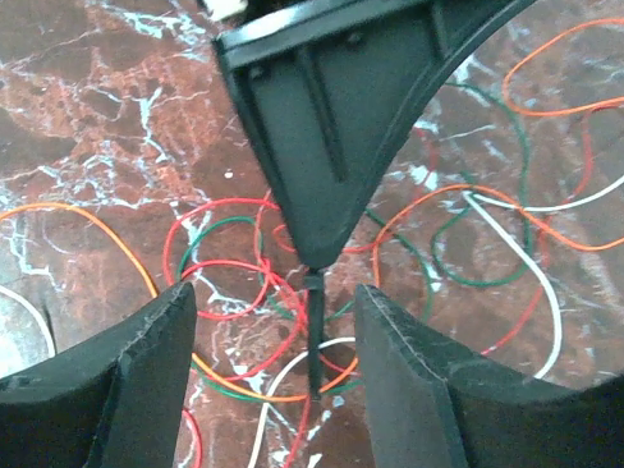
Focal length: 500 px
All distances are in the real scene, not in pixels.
distance between the point at (400, 347) and the point at (459, 182) = 25 cm
the point at (400, 347) distance from viewpoint = 9 cm
the point at (510, 359) or the point at (311, 449) in front = the point at (311, 449)
Distance (the point at (96, 345), the point at (311, 449)) = 19 cm
the point at (356, 457) depth value = 10 cm
the point at (96, 345) depth estimate = 9 cm
Distance (the point at (510, 359), the point at (95, 230)) = 24 cm
the point at (95, 230)-the point at (459, 182) closer to camera = the point at (95, 230)
